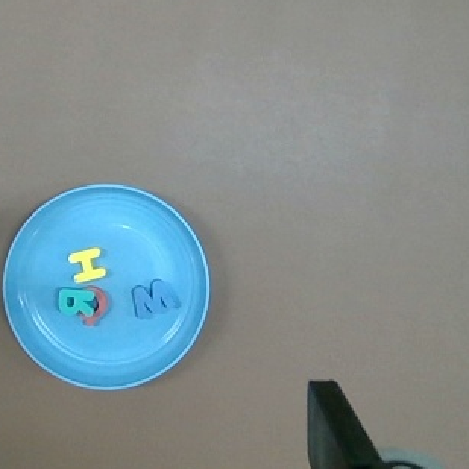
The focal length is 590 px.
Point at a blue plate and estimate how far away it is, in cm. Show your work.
Location: (105, 276)
Edge pixels: (3, 287), (208, 287)
Span in the image = 208 − 3 = 205 px
Actual span ≈ 19.6 cm
Distance from the camera = focal length × actual span / span in the image = 590 × 19.6 / 205 = 56.4 cm
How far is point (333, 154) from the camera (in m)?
0.581
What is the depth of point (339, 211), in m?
0.582
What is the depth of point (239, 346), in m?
0.583
